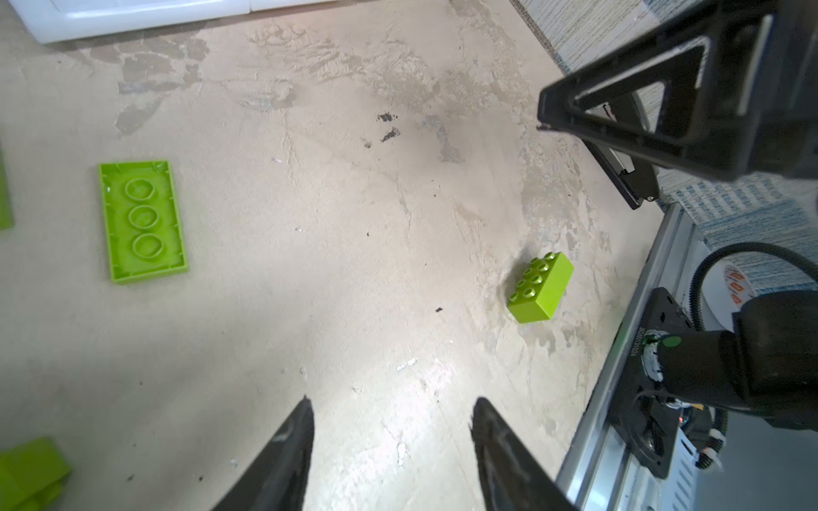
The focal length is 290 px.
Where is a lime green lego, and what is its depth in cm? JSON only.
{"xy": [535, 299], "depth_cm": 23.2}
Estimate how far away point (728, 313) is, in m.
0.41
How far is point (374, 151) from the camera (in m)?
0.25
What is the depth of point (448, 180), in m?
0.28
